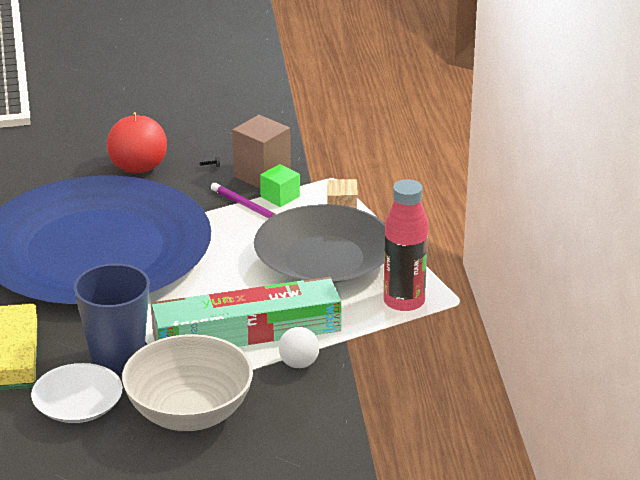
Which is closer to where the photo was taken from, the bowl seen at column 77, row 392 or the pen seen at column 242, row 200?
the bowl
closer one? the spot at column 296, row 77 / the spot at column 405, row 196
the spot at column 405, row 196
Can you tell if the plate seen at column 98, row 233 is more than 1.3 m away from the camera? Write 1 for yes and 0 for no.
1
